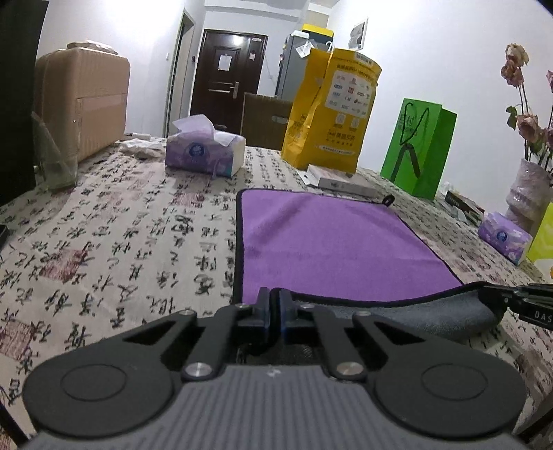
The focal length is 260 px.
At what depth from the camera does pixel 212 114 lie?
4.314 meters

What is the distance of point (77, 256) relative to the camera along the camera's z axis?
0.192 meters

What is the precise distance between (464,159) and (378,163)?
0.775m

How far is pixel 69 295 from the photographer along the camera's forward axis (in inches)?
6.03

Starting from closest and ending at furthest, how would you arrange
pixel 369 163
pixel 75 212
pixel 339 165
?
pixel 75 212 → pixel 339 165 → pixel 369 163

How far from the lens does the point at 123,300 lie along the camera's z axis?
6.66 inches

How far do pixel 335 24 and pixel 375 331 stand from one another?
3.678 metres

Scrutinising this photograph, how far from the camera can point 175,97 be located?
340.6 centimetres

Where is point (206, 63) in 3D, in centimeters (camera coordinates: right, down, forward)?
(-126.6, -304.9, 386.2)

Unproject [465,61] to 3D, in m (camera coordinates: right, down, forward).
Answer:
(0.864, -0.774, 0.741)

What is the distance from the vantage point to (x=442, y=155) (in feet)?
1.942

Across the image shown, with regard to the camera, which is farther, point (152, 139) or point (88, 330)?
point (152, 139)

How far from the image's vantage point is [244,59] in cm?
390.6

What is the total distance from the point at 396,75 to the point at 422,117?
1102mm

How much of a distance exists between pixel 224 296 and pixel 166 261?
0.067 m

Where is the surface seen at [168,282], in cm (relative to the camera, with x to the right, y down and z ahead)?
(-8.9, 4.3, 19.9)

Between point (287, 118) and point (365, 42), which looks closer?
point (287, 118)

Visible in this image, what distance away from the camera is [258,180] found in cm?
47.1

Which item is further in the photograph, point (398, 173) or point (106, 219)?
point (398, 173)

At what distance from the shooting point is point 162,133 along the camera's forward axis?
3.163 metres

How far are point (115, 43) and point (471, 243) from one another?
10.704ft

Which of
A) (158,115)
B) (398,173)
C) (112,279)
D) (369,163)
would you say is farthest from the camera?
(158,115)

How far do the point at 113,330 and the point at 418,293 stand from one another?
28.7 cm
